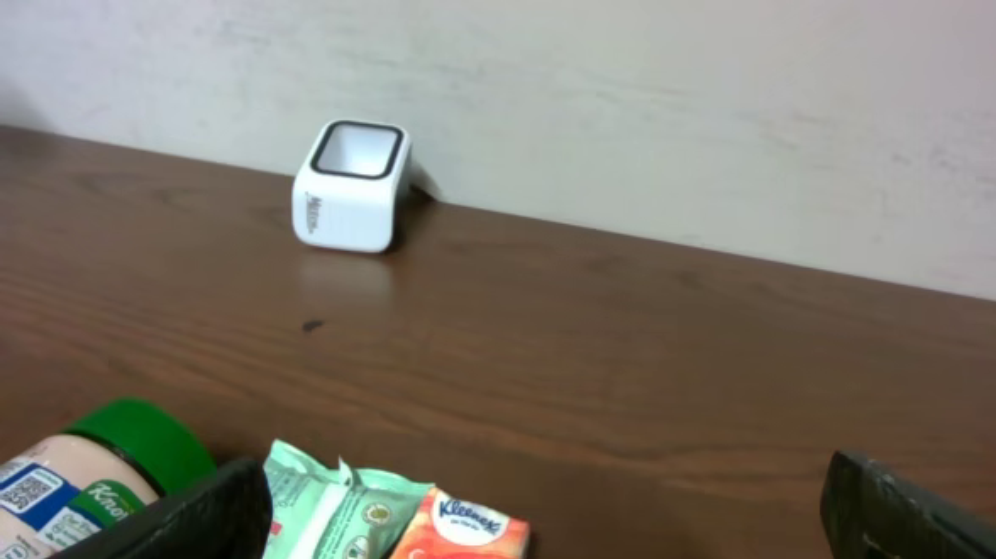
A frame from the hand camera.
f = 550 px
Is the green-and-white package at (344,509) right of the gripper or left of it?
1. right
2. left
2.
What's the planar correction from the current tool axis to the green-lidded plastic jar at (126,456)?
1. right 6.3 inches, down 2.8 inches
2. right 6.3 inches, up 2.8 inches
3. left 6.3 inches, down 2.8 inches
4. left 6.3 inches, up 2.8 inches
3.
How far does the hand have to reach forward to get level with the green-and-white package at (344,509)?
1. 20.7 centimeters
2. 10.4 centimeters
2.
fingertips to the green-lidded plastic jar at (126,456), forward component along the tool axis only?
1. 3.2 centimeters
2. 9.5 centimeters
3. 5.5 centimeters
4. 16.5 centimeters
2.
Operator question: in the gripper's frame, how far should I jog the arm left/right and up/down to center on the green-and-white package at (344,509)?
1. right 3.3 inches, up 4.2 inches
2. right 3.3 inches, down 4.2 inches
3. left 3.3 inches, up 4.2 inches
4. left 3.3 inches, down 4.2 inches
4.
